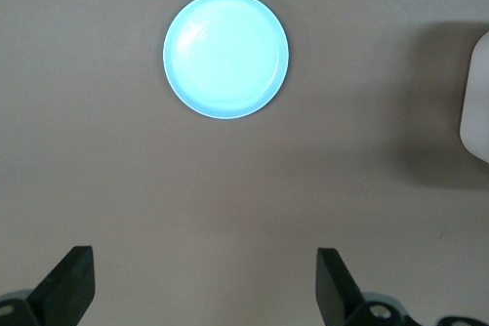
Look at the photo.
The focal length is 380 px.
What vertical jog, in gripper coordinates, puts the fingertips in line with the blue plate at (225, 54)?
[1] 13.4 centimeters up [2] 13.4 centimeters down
1
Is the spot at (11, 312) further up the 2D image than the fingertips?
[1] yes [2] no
2
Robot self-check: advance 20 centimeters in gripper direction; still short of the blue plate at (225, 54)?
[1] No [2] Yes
2
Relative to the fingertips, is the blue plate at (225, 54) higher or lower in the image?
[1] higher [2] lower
1
